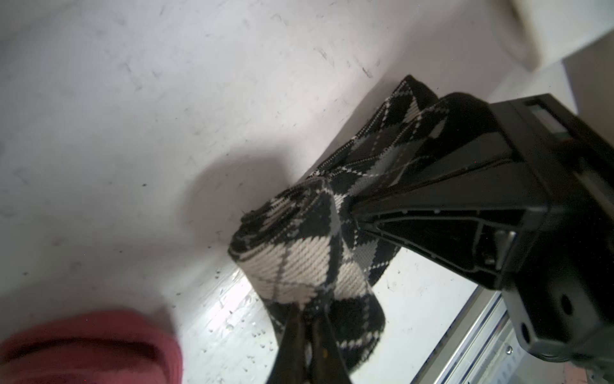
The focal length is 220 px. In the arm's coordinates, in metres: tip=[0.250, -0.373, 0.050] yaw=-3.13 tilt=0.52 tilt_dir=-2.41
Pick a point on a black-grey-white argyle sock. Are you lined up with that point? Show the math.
Black-grey-white argyle sock: at (299, 263)
Spot straight below the gripper: (279, 272)
Gap right in the picture: about -0.006 m (as if seen from straight overhead; perspective puts the point's pixel right of the landing spot)
Gap up in the picture: about 0.026 m
Picture right, in the arm's axes = (cos(yaw), sin(yaw)) = (cos(-3.13), sin(-3.13)) = (-1.000, -0.012)
Picture up, in the arm's axes = (-sin(yaw), cos(yaw)) = (0.012, -1.000)
Move = gap right * picture right + gap up * picture up = -0.006 * (-1.000, -0.012) + 0.026 * (0.012, -1.000) = (0.006, -0.026) m
Goal = tip + move = (0.250, -0.373) + (0.006, -0.026) = (0.256, -0.399) m
Length of the move = sqrt(0.006^2 + (-0.026)^2) = 0.027 m
Lined up (within 0.02 m)? 0.027 >= 0.02, so no
